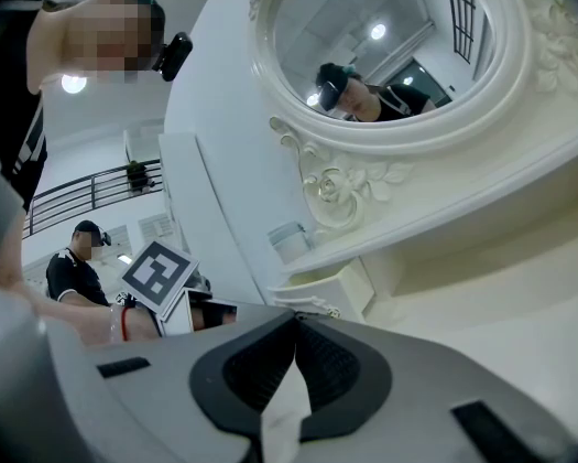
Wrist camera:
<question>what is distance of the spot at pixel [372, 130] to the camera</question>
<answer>213 mm</answer>
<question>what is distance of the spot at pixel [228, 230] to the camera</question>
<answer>935 mm</answer>
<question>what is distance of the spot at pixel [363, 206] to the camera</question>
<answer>283 mm</answer>
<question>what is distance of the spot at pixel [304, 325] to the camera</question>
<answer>91 mm</answer>
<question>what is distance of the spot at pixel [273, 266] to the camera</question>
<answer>705 mm</answer>
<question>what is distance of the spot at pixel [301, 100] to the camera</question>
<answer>305 mm</answer>
